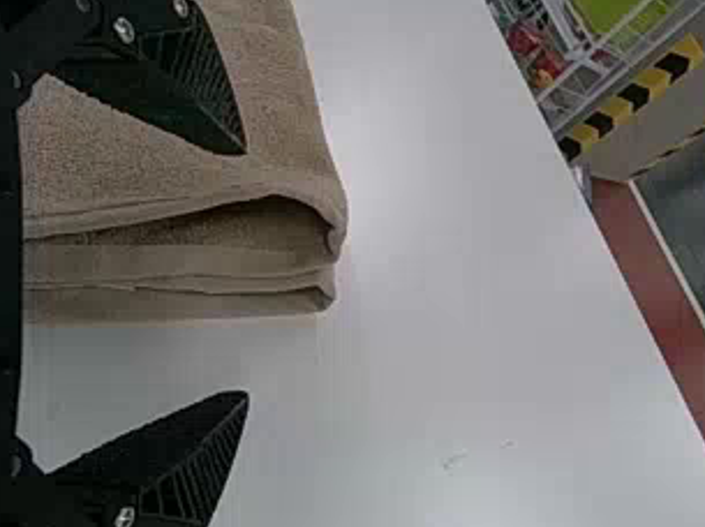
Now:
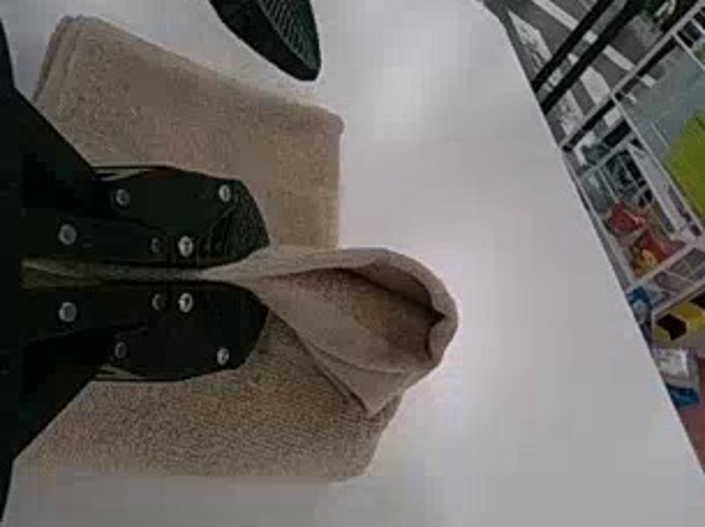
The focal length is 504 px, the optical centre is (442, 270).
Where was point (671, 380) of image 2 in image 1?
hidden
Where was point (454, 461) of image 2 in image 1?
[397, 152]
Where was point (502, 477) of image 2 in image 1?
[433, 167]
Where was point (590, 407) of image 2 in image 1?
[493, 136]
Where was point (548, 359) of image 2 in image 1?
[459, 101]
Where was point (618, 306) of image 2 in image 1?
[512, 72]
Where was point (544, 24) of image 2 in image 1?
out of view
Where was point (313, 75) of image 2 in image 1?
out of view
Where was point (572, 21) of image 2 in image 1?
out of view
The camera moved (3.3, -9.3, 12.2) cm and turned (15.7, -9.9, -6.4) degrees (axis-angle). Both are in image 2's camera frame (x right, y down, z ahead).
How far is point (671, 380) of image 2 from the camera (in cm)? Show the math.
Match in image 1: hidden, so can't triangulate
Depth by eye ~ 207.0 cm
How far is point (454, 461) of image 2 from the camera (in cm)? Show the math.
Match in image 1: (397, 152)
Lens distortion: small
With the camera's turn undone = (397, 152) rotated by (-15.7, 9.9, 6.4) degrees = (490, 293)
Shift in y = 293 - 461 = -168 px
Pixels from centre = 293 - 270 = 23 px
Depth = (focal length * move down - pixels from centre * move ahead) / shift = (504 * (-9.3) - 23 * 12.2) / (-168) = (-4687.2 - 280.6) / (-168) = -4967.8 / (-168) = 29.6 cm
